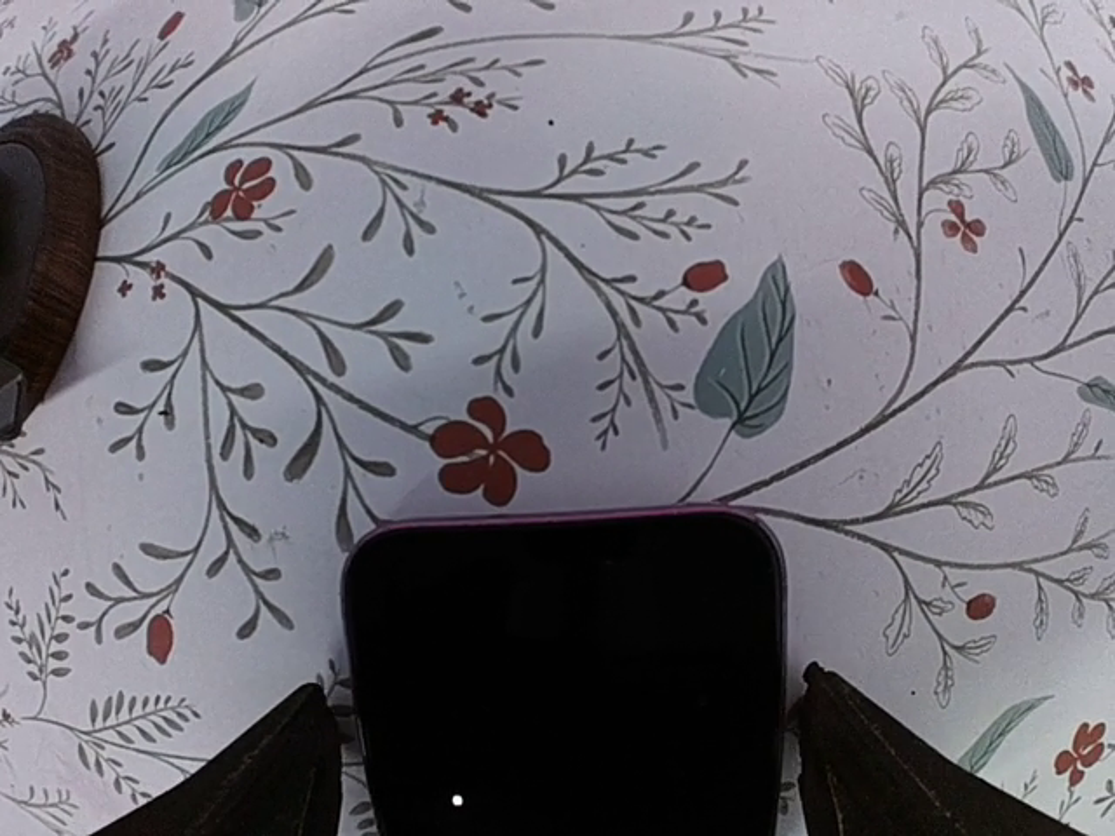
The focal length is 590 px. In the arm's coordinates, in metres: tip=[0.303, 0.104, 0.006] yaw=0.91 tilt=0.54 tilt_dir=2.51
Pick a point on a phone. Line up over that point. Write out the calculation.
Phone: at (567, 674)
Spot straight below the gripper: (567, 718)
Gap right in the picture ~ 0.000 m
Gap up in the picture ~ 0.011 m
Picture right, in the arm's axes = (cos(yaw), sin(yaw)) = (cos(0.91), sin(0.91)) = (0.614, 0.790)
Picture up, in the arm's axes = (-sin(yaw), cos(yaw)) = (-0.790, 0.614)
Move = gap right * picture right + gap up * picture up = 0.000 * (0.614, 0.790) + 0.011 * (-0.790, 0.614) = (-0.009, 0.007) m
Goal = tip + move = (0.303, 0.104) + (-0.009, 0.007) = (0.294, 0.111) m
Distance to move = sqrt((-0.009)**2 + 0.007**2) = 0.011 m
Lined up before the move (within 0.02 m)? 0.011 < 0.02, so yes
